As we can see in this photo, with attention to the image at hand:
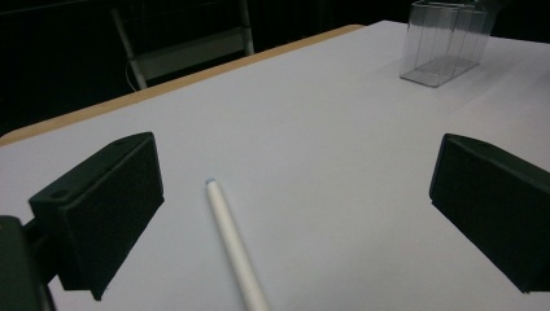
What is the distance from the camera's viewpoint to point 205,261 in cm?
21.1

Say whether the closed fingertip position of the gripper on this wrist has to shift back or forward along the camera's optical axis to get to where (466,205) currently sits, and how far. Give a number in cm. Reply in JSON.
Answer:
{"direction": "back", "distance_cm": 3.0}

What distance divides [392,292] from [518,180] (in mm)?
142

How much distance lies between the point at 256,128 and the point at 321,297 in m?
0.222

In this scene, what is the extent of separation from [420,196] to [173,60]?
1.881 m

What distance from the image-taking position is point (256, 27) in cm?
253.1

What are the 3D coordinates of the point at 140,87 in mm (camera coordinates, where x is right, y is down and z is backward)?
(-819, -417, -1710)

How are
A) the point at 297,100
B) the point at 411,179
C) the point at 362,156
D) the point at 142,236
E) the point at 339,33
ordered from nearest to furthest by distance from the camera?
the point at 142,236
the point at 411,179
the point at 362,156
the point at 297,100
the point at 339,33

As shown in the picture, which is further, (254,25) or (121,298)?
(254,25)

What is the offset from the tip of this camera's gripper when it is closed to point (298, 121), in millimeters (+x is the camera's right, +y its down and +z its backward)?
(26, -40, -253)

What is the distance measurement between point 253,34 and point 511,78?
2.435m

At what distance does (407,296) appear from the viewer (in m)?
0.176

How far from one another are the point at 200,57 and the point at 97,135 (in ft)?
5.537

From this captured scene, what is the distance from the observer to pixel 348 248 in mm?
208

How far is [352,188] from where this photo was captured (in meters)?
0.255

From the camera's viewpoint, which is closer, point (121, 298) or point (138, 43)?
point (121, 298)

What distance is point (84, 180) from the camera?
63 millimetres

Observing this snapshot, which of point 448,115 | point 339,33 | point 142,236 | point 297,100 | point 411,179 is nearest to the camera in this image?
point 142,236

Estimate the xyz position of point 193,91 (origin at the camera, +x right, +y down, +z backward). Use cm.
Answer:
(-13.5, -10.7, -46.6)

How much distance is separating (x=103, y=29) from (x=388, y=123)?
1.901 meters

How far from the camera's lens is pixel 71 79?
1747 millimetres

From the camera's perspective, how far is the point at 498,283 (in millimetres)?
176

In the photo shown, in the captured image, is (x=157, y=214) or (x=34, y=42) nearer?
(x=157, y=214)

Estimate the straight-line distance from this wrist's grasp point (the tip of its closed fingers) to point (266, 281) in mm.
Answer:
126

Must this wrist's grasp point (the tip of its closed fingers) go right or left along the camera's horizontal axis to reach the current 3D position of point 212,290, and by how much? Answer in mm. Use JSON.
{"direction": "left", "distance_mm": 48}

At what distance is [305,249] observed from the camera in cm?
21.0

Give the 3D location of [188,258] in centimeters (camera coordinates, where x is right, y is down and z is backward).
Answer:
(-6.6, 7.8, -21.4)
